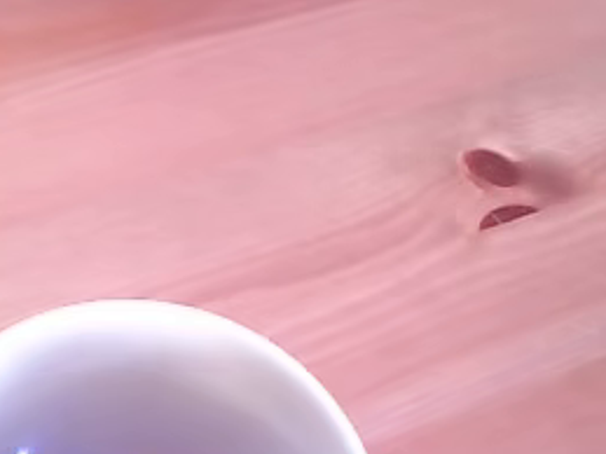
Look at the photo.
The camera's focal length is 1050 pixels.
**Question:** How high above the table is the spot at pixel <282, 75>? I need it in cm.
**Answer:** About 0 centimetres.

